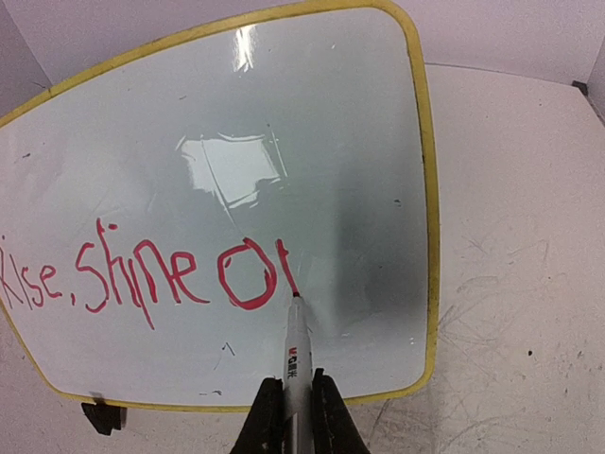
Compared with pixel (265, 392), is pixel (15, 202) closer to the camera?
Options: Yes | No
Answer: No
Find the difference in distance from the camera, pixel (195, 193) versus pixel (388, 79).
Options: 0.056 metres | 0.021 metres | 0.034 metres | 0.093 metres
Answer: 0.021 metres
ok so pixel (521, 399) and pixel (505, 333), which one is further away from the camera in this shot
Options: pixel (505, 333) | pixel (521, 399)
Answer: pixel (505, 333)
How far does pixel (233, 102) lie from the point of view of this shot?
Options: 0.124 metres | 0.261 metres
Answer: 0.124 metres
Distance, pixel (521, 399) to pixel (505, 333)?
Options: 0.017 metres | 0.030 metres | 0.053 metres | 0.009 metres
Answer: 0.053 metres
